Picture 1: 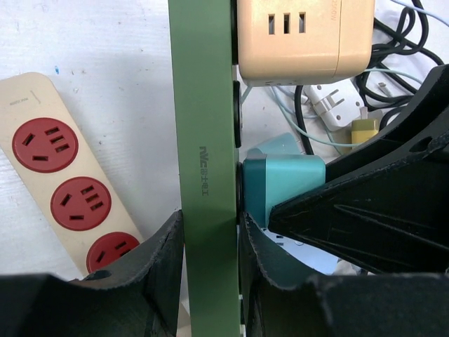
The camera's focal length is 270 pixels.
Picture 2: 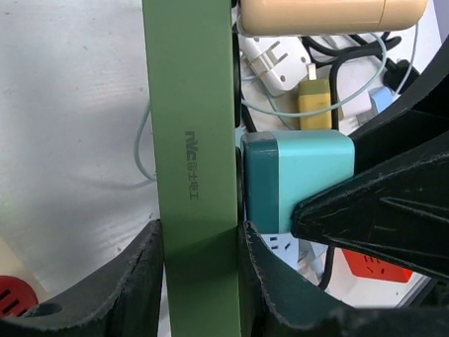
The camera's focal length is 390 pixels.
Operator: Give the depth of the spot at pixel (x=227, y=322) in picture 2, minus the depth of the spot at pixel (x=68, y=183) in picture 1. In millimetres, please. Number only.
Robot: -32
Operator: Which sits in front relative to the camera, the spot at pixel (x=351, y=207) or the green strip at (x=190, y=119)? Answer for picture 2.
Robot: green strip at (x=190, y=119)
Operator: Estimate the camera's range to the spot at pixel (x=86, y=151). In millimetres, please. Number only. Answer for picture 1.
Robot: 189
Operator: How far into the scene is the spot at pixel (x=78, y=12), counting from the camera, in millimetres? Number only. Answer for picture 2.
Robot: 237
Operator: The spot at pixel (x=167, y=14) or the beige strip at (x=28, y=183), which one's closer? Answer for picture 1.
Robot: beige strip at (x=28, y=183)
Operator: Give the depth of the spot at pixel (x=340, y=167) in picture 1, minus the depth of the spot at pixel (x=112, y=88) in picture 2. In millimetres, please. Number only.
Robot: -84
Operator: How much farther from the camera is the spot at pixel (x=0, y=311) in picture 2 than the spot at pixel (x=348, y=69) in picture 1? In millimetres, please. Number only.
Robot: 54
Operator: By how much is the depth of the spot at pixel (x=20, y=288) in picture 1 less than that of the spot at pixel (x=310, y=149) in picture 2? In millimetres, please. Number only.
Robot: 117
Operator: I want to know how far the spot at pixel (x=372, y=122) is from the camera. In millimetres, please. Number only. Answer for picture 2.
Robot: 184
